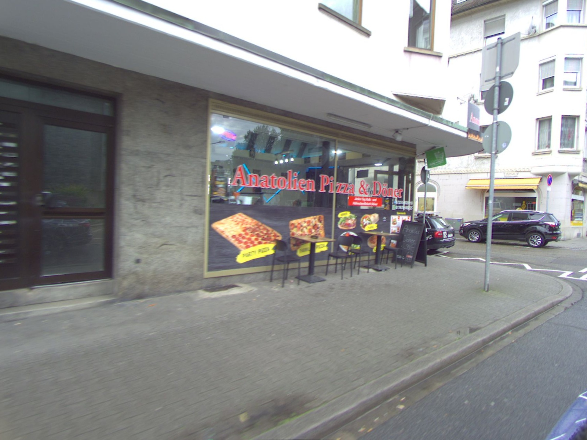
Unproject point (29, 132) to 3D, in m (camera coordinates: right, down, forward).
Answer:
(-3.18, -1.02, 4.41)

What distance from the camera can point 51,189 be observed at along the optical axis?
4640 millimetres

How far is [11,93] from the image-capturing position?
4.31 m

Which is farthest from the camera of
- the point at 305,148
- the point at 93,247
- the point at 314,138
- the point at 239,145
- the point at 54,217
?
the point at 305,148

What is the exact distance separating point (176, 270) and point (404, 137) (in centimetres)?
619

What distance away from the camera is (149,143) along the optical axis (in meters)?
5.05

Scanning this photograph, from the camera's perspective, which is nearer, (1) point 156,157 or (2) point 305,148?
(1) point 156,157

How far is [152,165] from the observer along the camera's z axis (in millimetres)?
5082

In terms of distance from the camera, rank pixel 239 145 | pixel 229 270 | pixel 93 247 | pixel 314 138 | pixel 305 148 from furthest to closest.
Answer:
1. pixel 305 148
2. pixel 239 145
3. pixel 314 138
4. pixel 229 270
5. pixel 93 247

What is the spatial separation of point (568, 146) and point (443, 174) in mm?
7158

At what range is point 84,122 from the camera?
478 cm

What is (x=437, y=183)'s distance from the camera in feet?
80.0

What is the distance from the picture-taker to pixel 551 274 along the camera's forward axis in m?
9.31

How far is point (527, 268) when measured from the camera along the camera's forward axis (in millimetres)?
10232

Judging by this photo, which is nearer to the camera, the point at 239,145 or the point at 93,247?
the point at 93,247

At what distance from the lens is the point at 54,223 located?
4.65 metres

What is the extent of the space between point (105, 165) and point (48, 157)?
647 millimetres

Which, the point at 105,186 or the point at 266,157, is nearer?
the point at 105,186

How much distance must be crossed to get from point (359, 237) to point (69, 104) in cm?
578

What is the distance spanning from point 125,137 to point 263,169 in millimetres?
7137

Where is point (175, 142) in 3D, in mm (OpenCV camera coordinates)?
(-1694, -1078, 5265)

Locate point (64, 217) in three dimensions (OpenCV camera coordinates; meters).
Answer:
(-2.95, -0.03, 4.72)

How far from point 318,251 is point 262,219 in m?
1.49
